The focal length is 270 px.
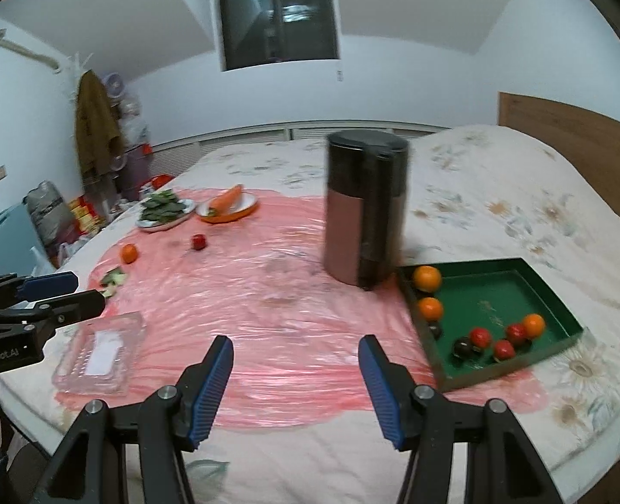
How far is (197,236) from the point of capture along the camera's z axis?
0.544 m

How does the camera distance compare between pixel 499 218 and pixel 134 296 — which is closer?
pixel 134 296

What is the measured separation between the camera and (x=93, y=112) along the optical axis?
1219mm

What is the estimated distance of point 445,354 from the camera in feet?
0.969

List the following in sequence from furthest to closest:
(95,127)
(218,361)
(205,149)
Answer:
(205,149) → (95,127) → (218,361)

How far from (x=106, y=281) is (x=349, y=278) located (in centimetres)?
49.4

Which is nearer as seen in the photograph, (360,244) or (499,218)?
(360,244)

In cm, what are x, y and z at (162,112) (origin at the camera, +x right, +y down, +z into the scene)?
(-128.4, -127.3, 186.5)

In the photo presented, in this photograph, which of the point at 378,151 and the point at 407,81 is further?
the point at 407,81

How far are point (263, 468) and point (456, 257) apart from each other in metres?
0.480

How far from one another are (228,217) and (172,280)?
251 mm

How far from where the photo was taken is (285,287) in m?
0.422

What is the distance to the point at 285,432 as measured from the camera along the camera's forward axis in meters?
0.215

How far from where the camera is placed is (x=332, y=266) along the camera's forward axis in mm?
460

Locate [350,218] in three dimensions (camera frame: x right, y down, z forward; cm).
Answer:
(6.1, -5.1, 39.3)

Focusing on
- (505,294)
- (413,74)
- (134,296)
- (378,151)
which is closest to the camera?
(378,151)

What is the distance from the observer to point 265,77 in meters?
1.755

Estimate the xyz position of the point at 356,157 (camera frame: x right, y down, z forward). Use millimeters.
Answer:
(63, -126, 338)

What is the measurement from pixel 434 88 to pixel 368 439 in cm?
232.2

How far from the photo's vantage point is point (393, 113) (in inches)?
73.19

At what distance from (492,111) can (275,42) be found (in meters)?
1.905

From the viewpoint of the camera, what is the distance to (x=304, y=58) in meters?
1.685

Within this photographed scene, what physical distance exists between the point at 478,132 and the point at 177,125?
2.241 m
